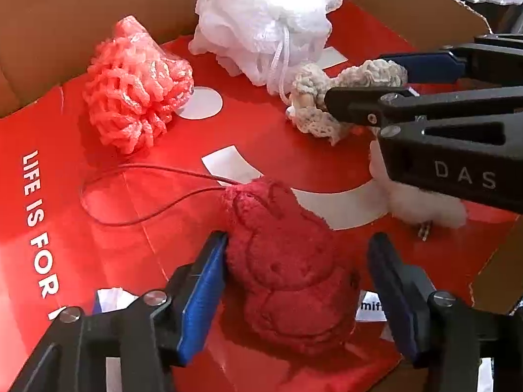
the red plush toy at 299,283 width across (meters): 0.038
measured depth of the red plush toy at 299,283 (meters): 0.096
